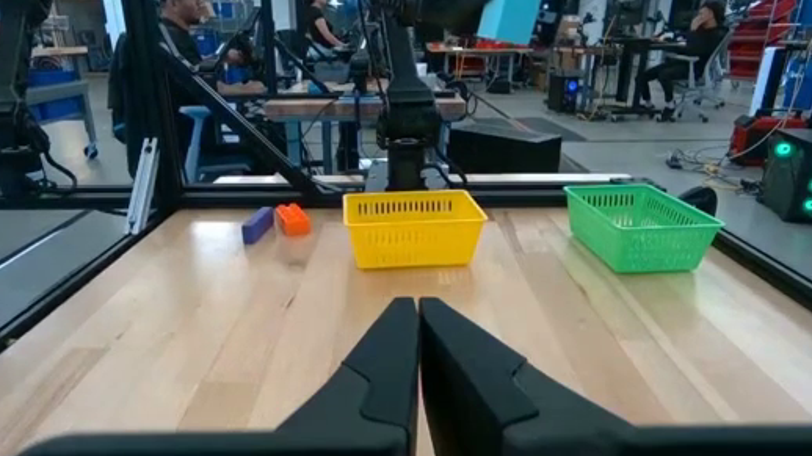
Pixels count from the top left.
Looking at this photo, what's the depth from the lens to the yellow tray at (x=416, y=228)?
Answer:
Its depth is about 53.3 centimetres.
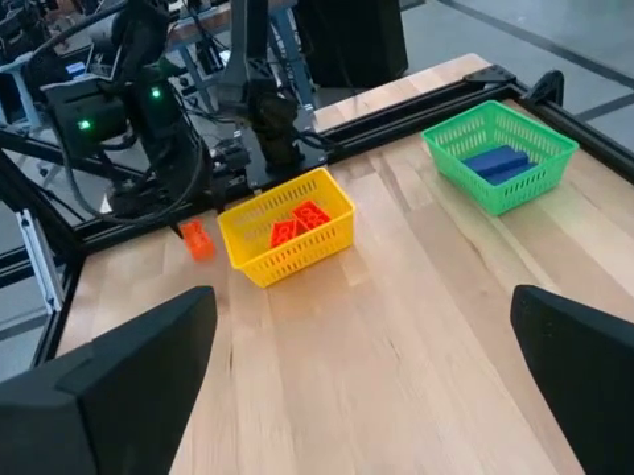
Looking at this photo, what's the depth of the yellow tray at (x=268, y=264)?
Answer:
Its depth is about 48.3 centimetres.
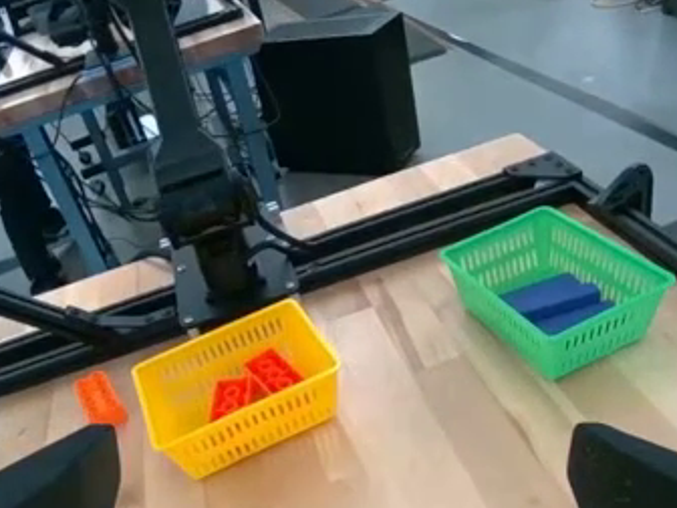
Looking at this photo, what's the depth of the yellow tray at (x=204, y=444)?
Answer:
Its depth is about 48.7 centimetres.
